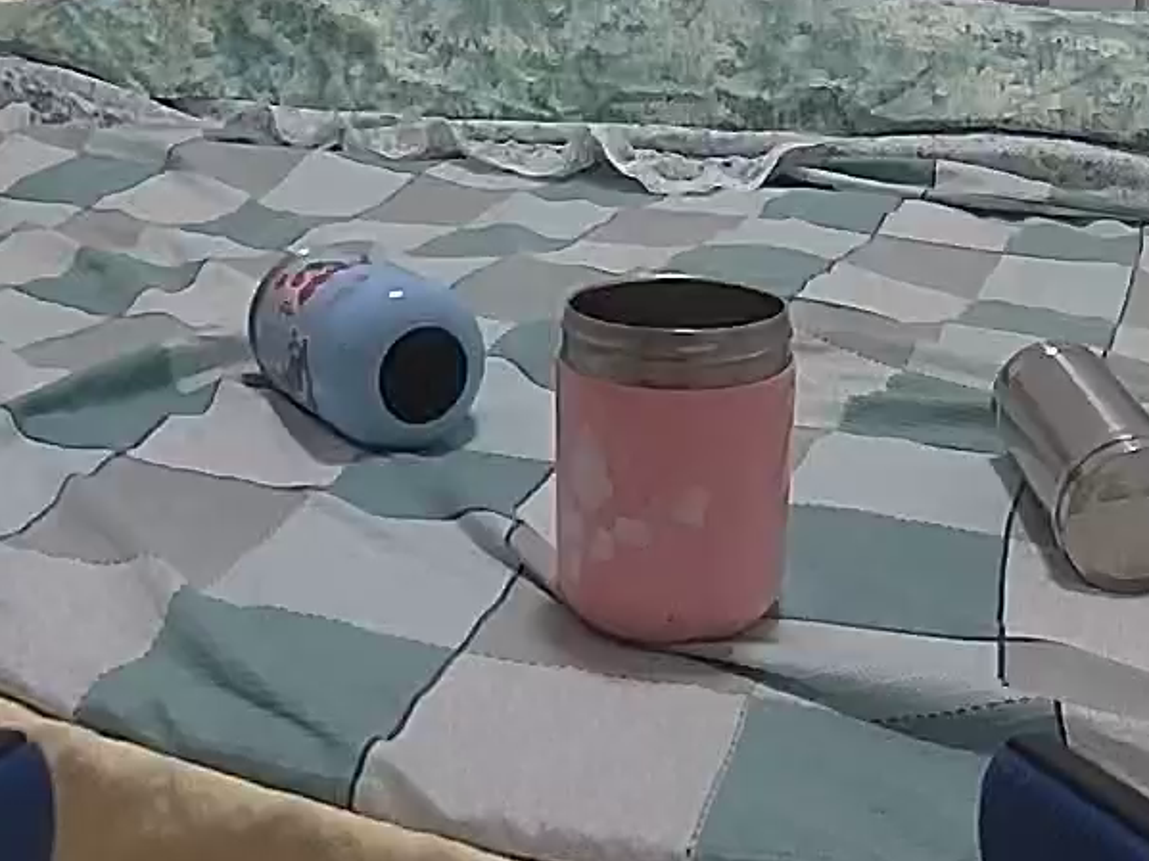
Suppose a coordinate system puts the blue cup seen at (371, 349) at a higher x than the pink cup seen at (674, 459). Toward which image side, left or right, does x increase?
left
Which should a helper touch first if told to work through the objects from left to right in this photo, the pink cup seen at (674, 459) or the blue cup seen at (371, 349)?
the blue cup
